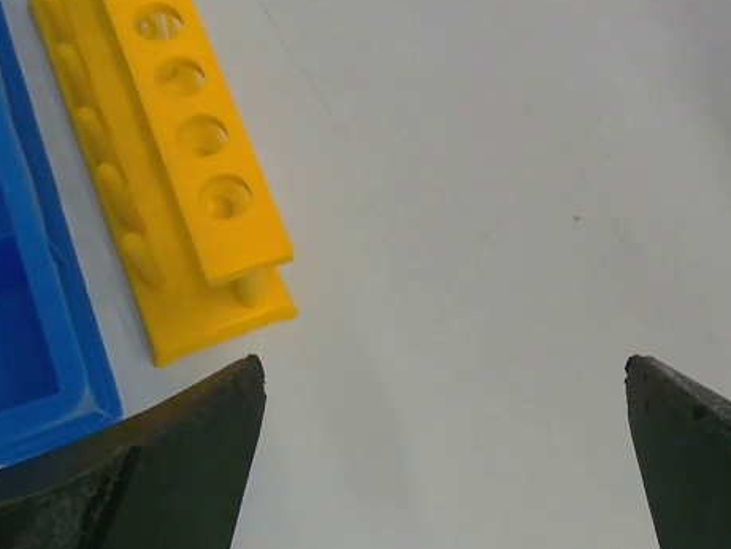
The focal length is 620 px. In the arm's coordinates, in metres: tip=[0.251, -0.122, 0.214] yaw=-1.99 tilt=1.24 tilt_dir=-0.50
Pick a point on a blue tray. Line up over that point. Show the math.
Blue tray: at (27, 387)
Going straight down, the gripper lands at: (358, 458)
Offset right in the picture ≈ -0.165 m
Offset up in the picture ≈ 0.029 m
Picture right, in the arm's axes = (cos(yaw), sin(yaw)) = (cos(-1.99), sin(-1.99)) = (-0.407, -0.913)
Picture up, in the arm's axes = (-sin(yaw), cos(yaw)) = (0.913, -0.407)
Move = offset right × picture right + offset up × picture up = -0.165 × (-0.407, -0.913) + 0.029 × (0.913, -0.407) = (0.094, 0.139) m
Goal = tip + move = (0.251, -0.122) + (0.094, 0.139) = (0.345, 0.017) m
Distance to move = √(0.094² + 0.139²) = 0.168 m
Lined up already (within 0.02 m)? 0.168 ≥ 0.02, so no
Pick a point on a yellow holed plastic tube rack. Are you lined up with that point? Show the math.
Yellow holed plastic tube rack: at (189, 210)
Going straight down, the gripper lands at: (358, 458)
Offset right in the picture ≈ -0.085 m
Offset up in the picture ≈ 0.091 m
Picture right, in the arm's axes = (cos(yaw), sin(yaw)) = (cos(-1.99), sin(-1.99)) = (-0.407, -0.913)
Picture up, in the arm's axes = (-sin(yaw), cos(yaw)) = (0.913, -0.407)
Move = offset right × picture right + offset up × picture up = -0.085 × (-0.407, -0.913) + 0.091 × (0.913, -0.407) = (0.118, 0.041) m
Goal = tip + move = (0.251, -0.122) + (0.118, 0.041) = (0.369, -0.081) m
Distance to move = √(0.118² + 0.041²) = 0.125 m
Lined up (within 0.02 m)? 0.125 ≥ 0.02, so no
